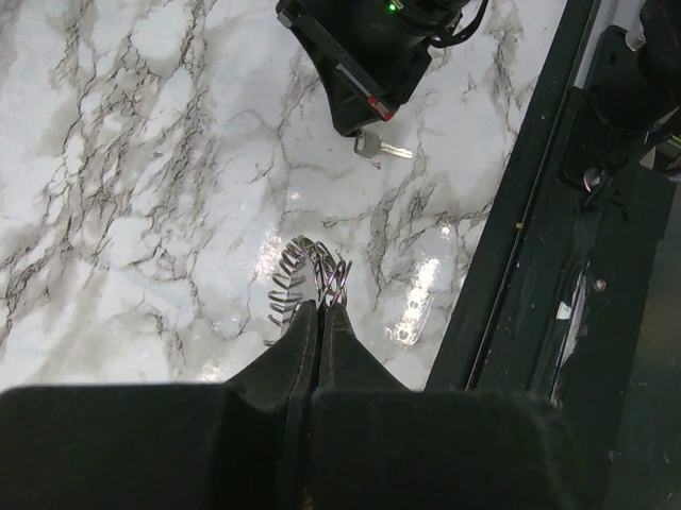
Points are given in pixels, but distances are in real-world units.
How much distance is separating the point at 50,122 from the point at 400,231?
0.299 meters

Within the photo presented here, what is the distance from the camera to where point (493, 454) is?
1.20 inches

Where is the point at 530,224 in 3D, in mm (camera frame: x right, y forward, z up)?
(169, 375, 32)

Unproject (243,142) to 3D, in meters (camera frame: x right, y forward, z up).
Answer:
(-0.085, 0.352, 0.099)

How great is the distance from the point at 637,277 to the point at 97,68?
508 millimetres

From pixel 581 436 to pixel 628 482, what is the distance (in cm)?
5.0

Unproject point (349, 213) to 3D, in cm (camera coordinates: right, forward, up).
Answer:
(0.5, 35.1, 4.0)

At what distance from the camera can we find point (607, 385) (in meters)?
0.344

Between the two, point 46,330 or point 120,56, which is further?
point 120,56

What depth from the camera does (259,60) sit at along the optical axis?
374 millimetres

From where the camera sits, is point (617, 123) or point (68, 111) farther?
point (617, 123)

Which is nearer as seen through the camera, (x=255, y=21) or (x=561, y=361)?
(x=561, y=361)

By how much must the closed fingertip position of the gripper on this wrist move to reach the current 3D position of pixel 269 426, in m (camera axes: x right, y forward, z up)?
(-0.002, -0.104, 0.001)

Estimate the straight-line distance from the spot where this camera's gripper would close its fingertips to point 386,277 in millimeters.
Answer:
197

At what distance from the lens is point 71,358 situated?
0.294 m

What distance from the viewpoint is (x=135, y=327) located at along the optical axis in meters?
0.305

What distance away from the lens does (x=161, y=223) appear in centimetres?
32.6

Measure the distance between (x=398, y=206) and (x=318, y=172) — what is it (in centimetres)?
7.4

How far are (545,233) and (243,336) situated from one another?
27.7cm

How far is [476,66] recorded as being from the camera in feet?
1.336

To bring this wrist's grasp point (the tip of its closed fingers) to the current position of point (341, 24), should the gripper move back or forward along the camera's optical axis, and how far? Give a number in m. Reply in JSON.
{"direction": "forward", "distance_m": 0.097}

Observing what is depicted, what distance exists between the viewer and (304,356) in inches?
3.75

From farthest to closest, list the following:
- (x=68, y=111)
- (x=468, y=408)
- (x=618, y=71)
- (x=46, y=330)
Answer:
(x=618, y=71), (x=68, y=111), (x=46, y=330), (x=468, y=408)

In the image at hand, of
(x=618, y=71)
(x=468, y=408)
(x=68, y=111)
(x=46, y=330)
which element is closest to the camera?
(x=468, y=408)

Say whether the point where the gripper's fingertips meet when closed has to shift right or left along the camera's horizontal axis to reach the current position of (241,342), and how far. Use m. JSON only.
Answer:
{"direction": "left", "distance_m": 0.071}

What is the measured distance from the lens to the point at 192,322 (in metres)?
0.312

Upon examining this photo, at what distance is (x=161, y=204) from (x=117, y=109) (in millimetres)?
93
